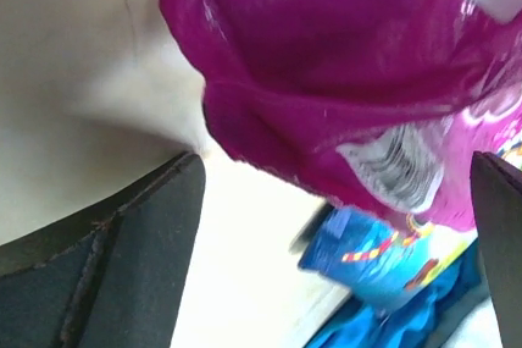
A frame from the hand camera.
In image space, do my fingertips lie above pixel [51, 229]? yes
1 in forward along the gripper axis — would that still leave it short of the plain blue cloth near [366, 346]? yes
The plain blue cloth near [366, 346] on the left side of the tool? no
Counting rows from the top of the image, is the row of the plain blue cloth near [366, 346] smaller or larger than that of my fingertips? larger
